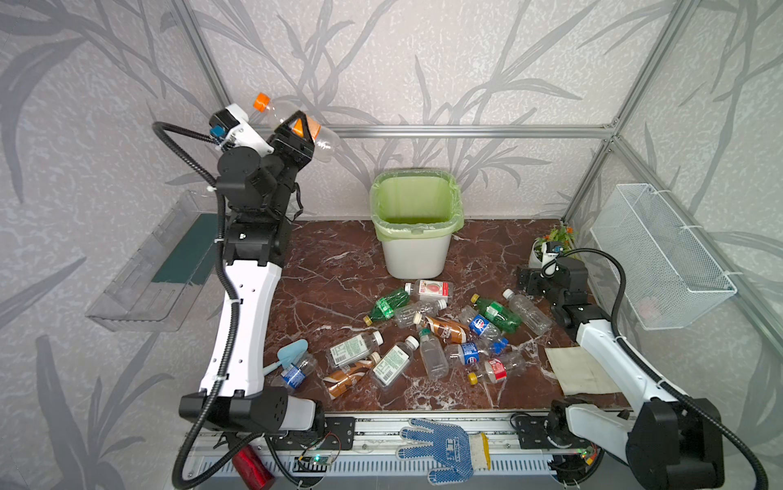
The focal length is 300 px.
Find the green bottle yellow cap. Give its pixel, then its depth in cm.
(493, 310), 91.7 cm
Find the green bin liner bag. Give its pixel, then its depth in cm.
(406, 204), 105.2 cm
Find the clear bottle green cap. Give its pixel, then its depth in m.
(432, 350), 0.896 m
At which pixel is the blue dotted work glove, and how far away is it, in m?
(465, 453), 0.718 m
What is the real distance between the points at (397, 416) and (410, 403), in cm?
4.6
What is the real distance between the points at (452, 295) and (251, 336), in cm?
68.0
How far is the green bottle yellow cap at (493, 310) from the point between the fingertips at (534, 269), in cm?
17.5
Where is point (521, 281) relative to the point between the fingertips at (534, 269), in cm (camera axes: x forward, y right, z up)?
-7.4, -6.2, -2.6
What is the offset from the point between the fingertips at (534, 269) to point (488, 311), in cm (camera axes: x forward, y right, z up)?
5.3, -11.8, -13.4
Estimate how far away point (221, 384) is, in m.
0.381
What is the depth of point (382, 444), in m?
0.738
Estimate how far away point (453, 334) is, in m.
0.864
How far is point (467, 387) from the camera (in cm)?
82.6
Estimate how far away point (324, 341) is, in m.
0.909
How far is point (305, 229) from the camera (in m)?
1.220
